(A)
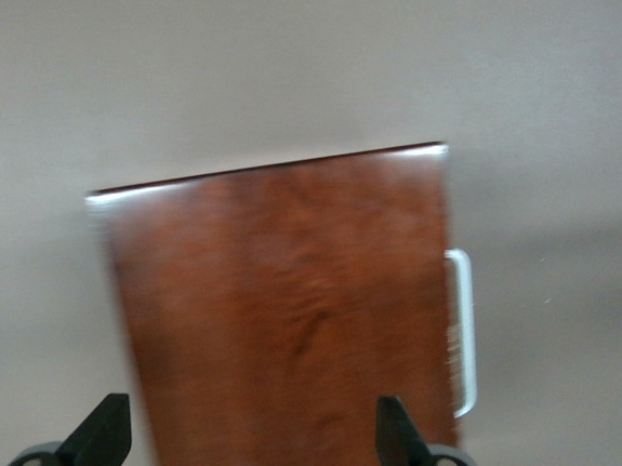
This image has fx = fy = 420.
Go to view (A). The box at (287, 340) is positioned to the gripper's right.
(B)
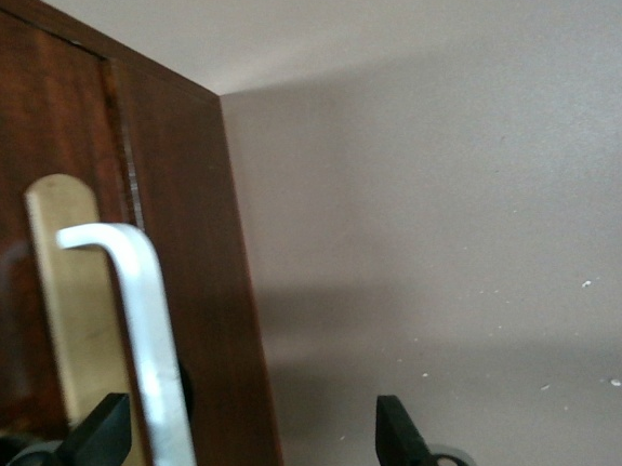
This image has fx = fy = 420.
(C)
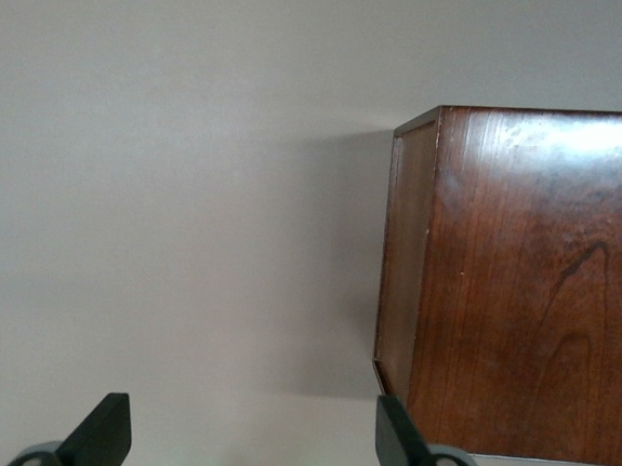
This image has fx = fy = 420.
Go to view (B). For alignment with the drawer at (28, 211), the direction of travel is left.
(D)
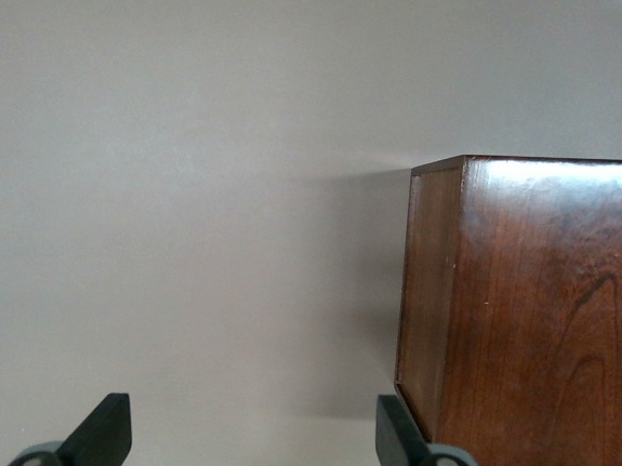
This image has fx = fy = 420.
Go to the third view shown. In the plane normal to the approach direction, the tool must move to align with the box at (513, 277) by 9.0 in to the right and 1.0 in up.
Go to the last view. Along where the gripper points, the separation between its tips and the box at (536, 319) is 10.6 in.
